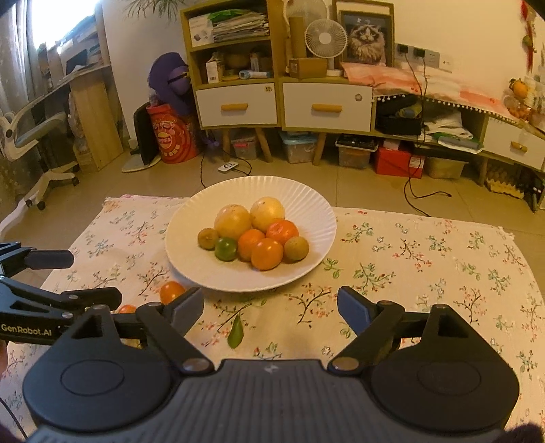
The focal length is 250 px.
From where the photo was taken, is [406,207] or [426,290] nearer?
[426,290]

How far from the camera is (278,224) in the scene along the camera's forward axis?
28.9 cm

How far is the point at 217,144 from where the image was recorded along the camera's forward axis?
1.115 meters

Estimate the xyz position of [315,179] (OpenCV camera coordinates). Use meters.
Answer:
(0.190, -0.223, 1.049)

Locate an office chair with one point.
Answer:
(31, 143)

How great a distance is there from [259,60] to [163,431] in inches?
48.02

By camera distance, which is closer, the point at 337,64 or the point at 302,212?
the point at 302,212

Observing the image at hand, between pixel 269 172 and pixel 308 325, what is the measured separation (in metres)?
0.950

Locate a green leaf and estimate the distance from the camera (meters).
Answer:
[236,330], 0.242 meters

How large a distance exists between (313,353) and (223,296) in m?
0.117

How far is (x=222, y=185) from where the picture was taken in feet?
1.229

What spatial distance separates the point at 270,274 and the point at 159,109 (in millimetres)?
1212

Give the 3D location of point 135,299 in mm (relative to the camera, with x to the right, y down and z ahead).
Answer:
(-168, 84, 278)

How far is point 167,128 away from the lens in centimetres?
116.6

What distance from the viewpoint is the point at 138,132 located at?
1119mm

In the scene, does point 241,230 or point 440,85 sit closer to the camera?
point 241,230

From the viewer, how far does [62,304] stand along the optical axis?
4.42 inches

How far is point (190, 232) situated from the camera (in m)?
0.319

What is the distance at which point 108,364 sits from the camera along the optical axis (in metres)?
0.048
